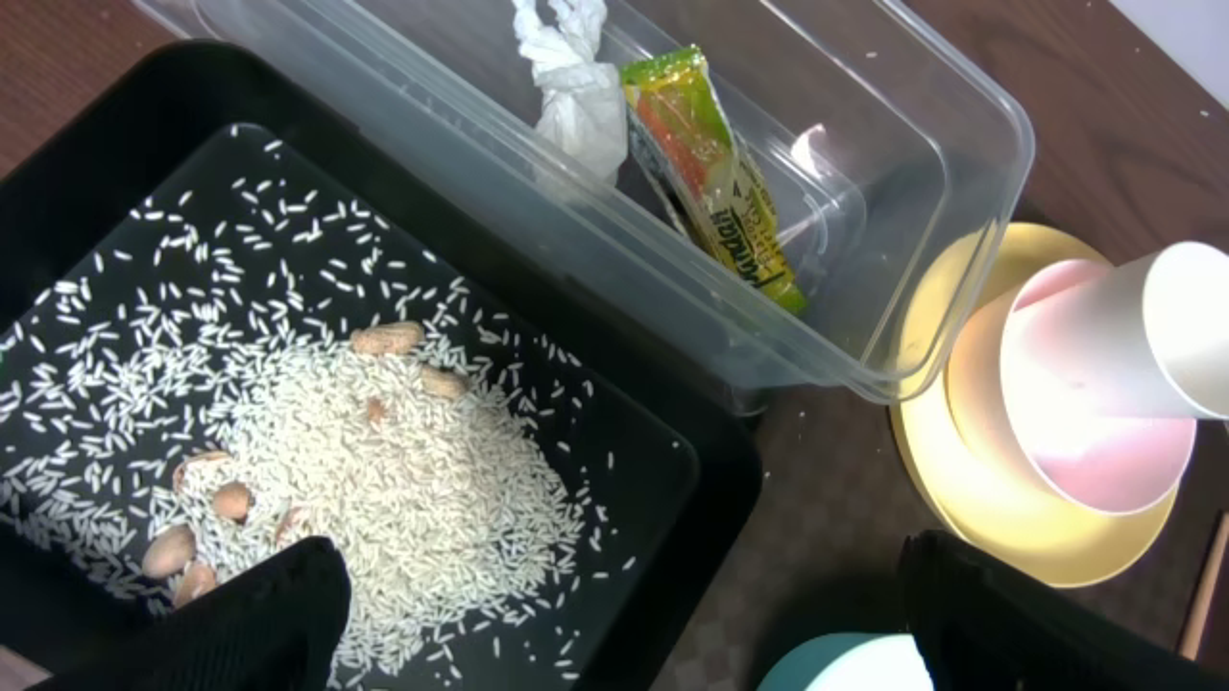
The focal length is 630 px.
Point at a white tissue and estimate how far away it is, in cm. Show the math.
Position in the image: (582, 123)
Edges: (544, 94), (617, 80)
Size in pixels = √((617 - 544)² + (94 - 80)²) = 74 px
Actual size ≈ 3.2 cm
Distance = focal length · actual size / size in pixels = 630 · 3.2 / 74 = 27.2 cm
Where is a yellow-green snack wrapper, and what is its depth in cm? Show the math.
Position in the image: (688, 152)
Edges: (669, 210), (757, 167)
Size in pixels = √((757 - 669)² + (210 - 167)²) = 98 px
Actual size ≈ 4.5 cm
Distance = focal length · actual size / size in pixels = 630 · 4.5 / 98 = 28.9 cm
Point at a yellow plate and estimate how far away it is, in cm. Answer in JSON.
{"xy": [1072, 546], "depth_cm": 31.4}
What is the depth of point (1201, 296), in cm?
26.2
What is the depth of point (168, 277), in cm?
23.1
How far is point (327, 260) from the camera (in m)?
0.25
